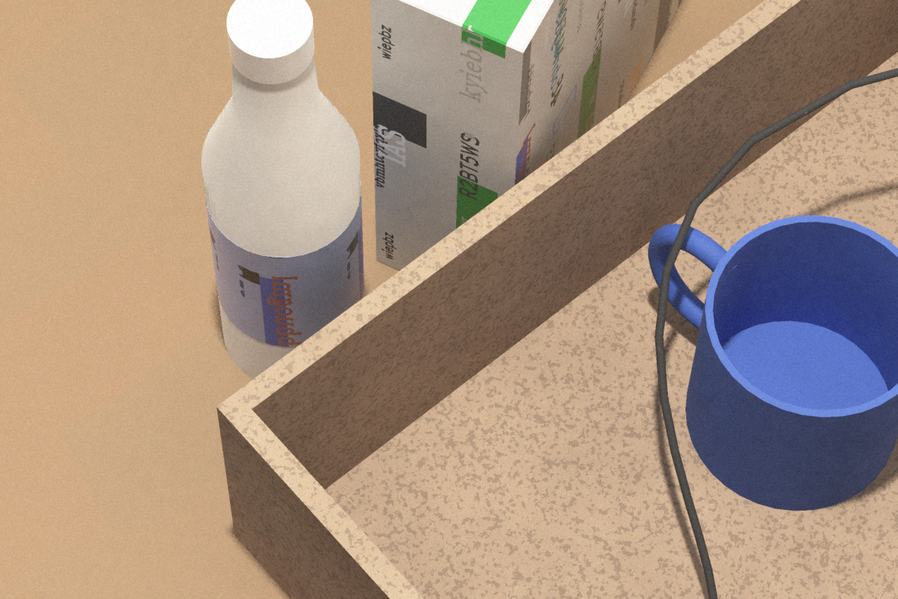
For this image, determine the depth of the spot at pixel [896, 482].

roughly 1152mm

Could you estimate how far the spot at pixel [297, 320] is from the camera?

roughly 1117mm

How far back from the lens is the mug at [796, 348]?

roughly 1176mm

What depth would a depth sensor at the camera report for the bottle at [280, 191]?

roughly 1038mm

Estimate the distance between the camera and the spot at pixel [747, 430].

roughly 1098mm

Give the depth of the spot at pixel [226, 507] relative to the camera.

roughly 1146mm

What's the range from the camera to the spot at pixel [718, 89]?

roughly 1130mm

Camera-to-spot at pixel [770, 48] range?

roughly 1137mm

